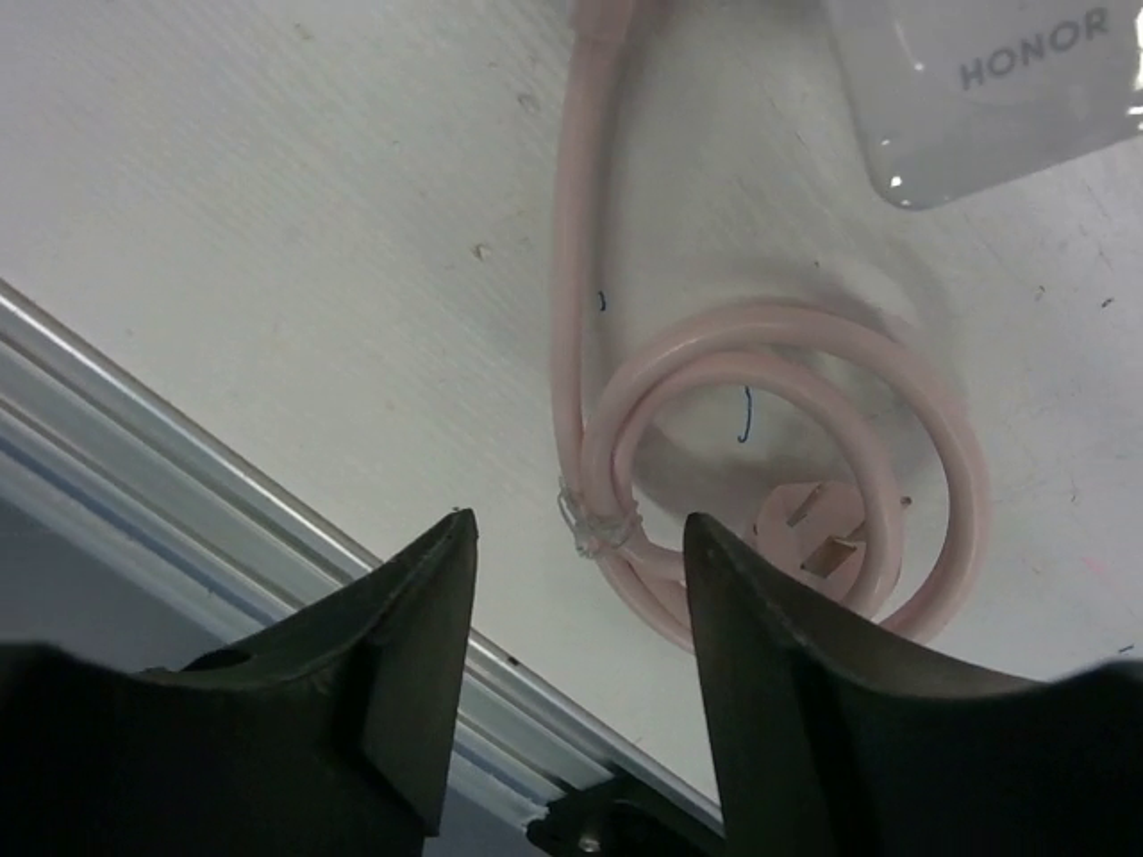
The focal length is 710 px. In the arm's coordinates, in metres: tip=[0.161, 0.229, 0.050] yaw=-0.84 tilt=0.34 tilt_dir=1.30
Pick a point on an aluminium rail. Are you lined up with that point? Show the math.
Aluminium rail: at (179, 466)
Where the gripper would land: (597, 464)
Gap right in the image ≈ -0.142 m
Gap up in the image ≈ -0.036 m
Image right, in the arm's axes = (cos(yaw), sin(yaw)) = (cos(-0.84), sin(-0.84)) = (0.667, -0.745)
Image up, in the arm's axes = (-sin(yaw), cos(yaw)) = (0.745, 0.667)
Move = gap right * image right + gap up * image up = -0.142 * (0.667, -0.745) + (-0.036) * (0.745, 0.667) = (-0.122, 0.082) m
Target = tip + move = (0.161, 0.229) + (-0.122, 0.082) = (0.039, 0.311) m
Distance to move = sqrt((-0.122)^2 + 0.082^2) = 0.147 m
Lined up (within 0.02 m)? 0.147 >= 0.02, so no
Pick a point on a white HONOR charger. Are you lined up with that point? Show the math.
White HONOR charger: at (990, 81)
Where the gripper would land: (597, 464)
Gap right in the image ≈ 0.069 m
Gap up in the image ≈ 0.082 m
Image right, in the arm's axes = (cos(yaw), sin(yaw)) = (cos(-0.84), sin(-0.84)) = (0.667, -0.745)
Image up, in the arm's axes = (-sin(yaw), cos(yaw)) = (0.745, 0.667)
Move = gap right * image right + gap up * image up = 0.069 * (0.667, -0.745) + 0.082 * (0.745, 0.667) = (0.107, 0.003) m
Target = tip + move = (0.161, 0.229) + (0.107, 0.003) = (0.268, 0.232) m
Distance to move = sqrt(0.107^2 + 0.003^2) = 0.107 m
Lined up (within 0.02 m)? 0.107 >= 0.02, so no
